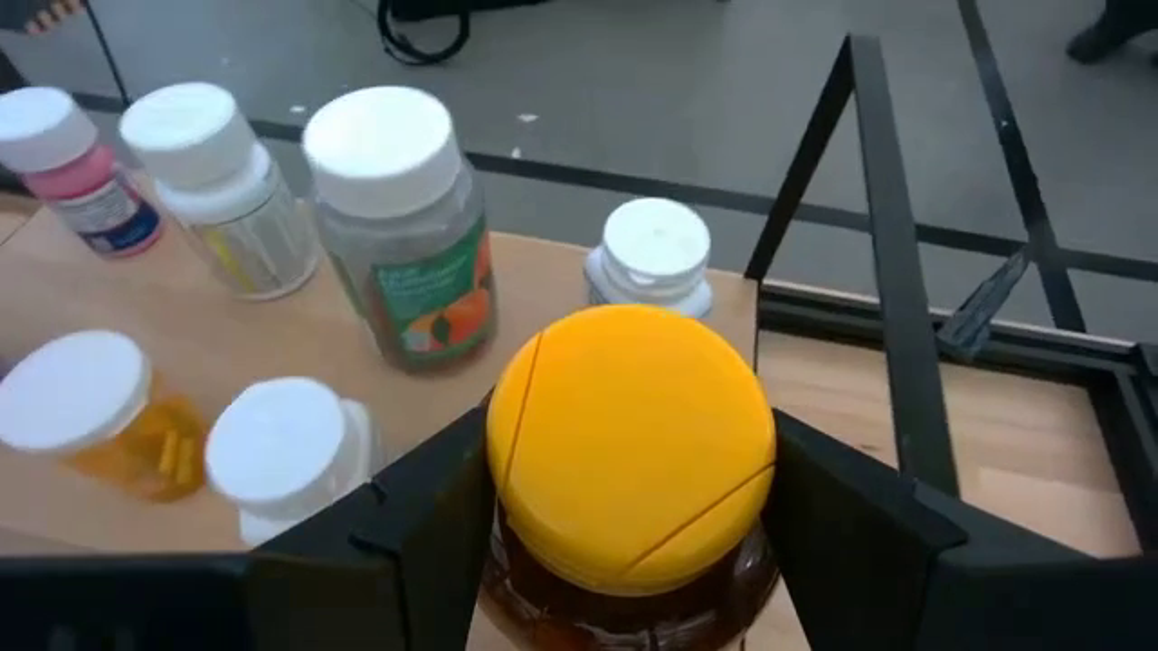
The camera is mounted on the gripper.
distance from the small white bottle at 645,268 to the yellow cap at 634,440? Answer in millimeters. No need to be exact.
roughly 123 mm

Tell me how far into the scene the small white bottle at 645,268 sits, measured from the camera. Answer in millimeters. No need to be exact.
roughly 208 mm

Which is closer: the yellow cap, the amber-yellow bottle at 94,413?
the yellow cap

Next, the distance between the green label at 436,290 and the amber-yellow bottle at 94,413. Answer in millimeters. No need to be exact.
roughly 119 mm

